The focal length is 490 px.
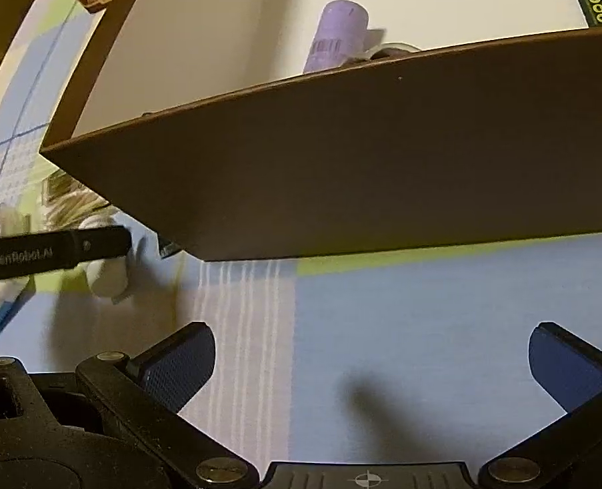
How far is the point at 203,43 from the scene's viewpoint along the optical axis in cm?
27.9

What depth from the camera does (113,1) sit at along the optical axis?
0.706 ft

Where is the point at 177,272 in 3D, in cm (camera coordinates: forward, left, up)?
(28.2, 7.1, -1.6)

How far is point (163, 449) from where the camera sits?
6.7 centimetres

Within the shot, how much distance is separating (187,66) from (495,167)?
0.614ft

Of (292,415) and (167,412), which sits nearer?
(167,412)

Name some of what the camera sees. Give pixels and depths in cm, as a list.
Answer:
- purple cylinder (336, 36): 26.2 cm

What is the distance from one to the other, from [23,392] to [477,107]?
0.125 metres

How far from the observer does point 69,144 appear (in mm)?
170

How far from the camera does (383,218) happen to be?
195 mm

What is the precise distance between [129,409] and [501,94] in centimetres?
11.2

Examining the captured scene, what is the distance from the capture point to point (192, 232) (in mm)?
233

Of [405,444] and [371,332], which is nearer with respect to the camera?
[405,444]

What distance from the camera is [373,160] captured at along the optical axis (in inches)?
6.14

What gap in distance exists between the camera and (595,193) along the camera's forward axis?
0.511 feet

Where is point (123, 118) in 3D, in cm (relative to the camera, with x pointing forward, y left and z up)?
(21.9, 8.5, 5.7)

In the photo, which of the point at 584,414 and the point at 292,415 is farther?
the point at 292,415

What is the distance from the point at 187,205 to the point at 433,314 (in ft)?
0.375
